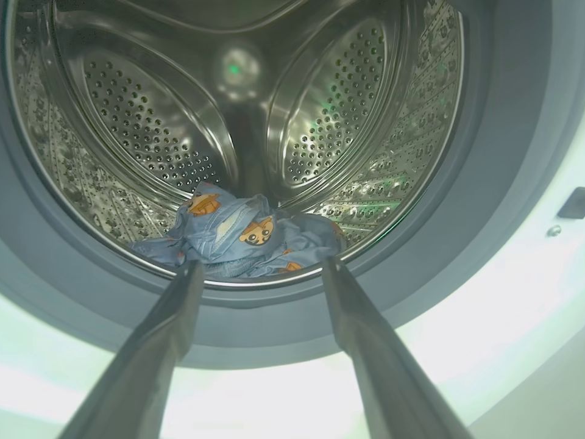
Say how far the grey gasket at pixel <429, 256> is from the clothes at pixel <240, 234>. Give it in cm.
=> 21 cm.
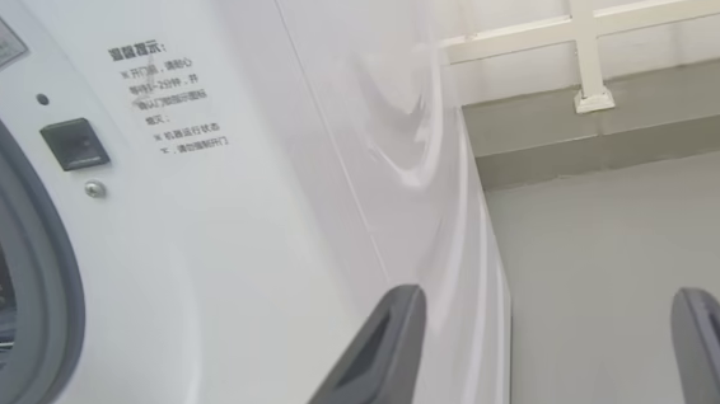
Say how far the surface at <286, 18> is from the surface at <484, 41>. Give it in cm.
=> 94 cm.
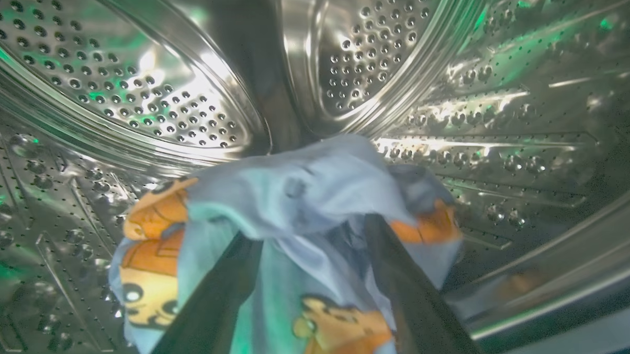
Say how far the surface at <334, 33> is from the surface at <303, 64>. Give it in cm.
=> 4 cm.
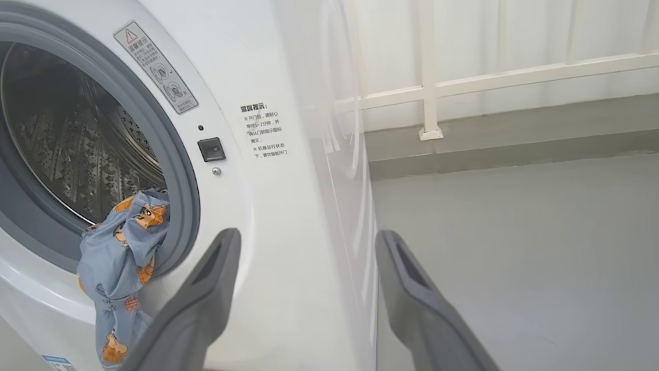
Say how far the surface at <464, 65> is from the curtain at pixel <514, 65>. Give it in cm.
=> 15 cm.
